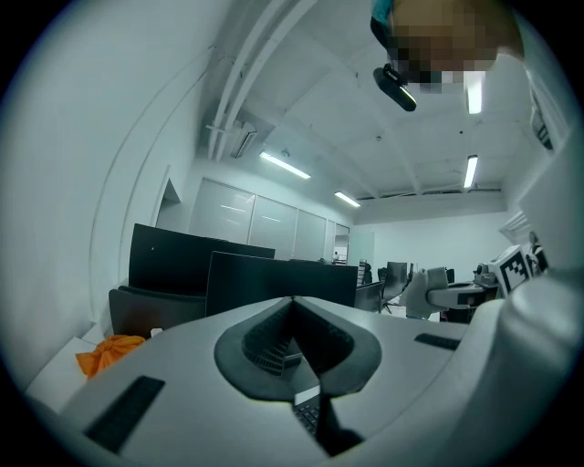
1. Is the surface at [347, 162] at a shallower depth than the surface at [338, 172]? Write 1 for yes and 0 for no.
1
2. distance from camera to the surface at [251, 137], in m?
About 2.17 m.
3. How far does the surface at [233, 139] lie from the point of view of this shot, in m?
Maybe 2.14 m.
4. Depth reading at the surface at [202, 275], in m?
The surface at [202, 275] sits about 0.49 m away.
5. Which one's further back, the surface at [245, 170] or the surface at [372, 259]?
The surface at [372, 259], by depth.
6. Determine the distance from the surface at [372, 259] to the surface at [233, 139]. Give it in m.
About 5.20 m, straight-line.
